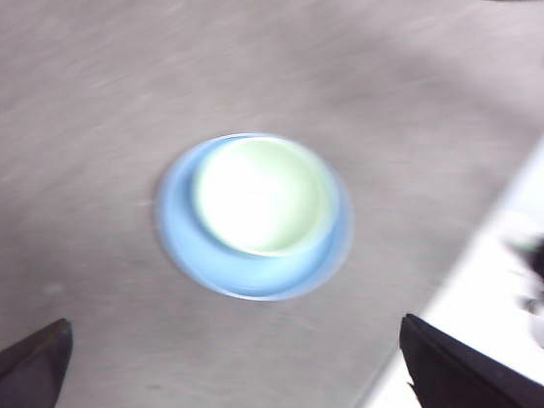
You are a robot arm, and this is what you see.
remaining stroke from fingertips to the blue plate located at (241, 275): 30.5 centimeters.
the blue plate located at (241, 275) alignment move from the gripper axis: Right 0.2 centimeters; down 14.0 centimeters.
